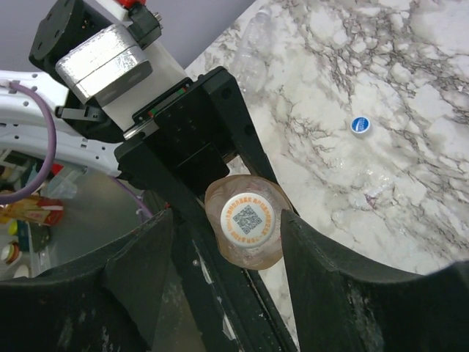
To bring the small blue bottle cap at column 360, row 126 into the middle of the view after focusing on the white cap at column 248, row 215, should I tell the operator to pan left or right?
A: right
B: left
A: right
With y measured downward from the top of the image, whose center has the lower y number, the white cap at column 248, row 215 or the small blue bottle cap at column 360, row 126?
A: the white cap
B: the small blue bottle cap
B: the small blue bottle cap
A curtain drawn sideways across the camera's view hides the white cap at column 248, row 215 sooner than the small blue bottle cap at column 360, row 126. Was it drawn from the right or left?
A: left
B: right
A: left
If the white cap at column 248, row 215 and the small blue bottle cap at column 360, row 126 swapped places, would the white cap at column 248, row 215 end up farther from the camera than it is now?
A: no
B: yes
B: yes
